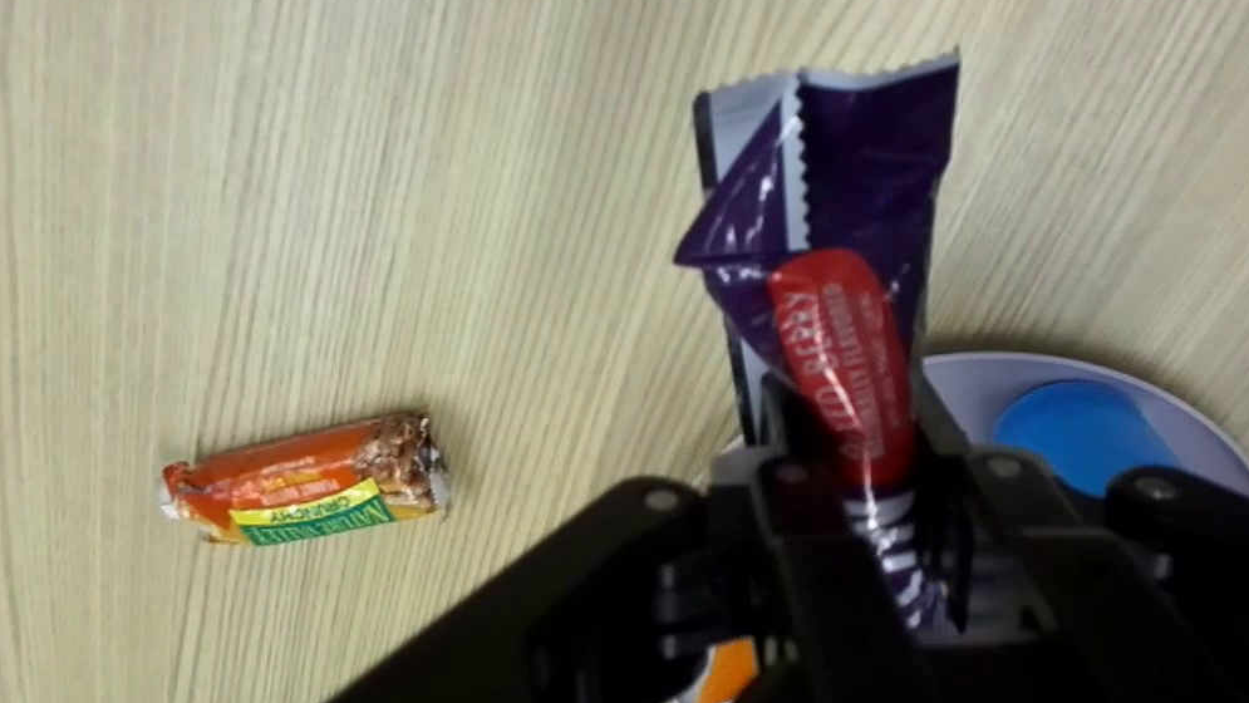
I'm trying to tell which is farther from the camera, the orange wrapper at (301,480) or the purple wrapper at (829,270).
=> The orange wrapper
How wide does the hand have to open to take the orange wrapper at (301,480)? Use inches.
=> 1.7 inches
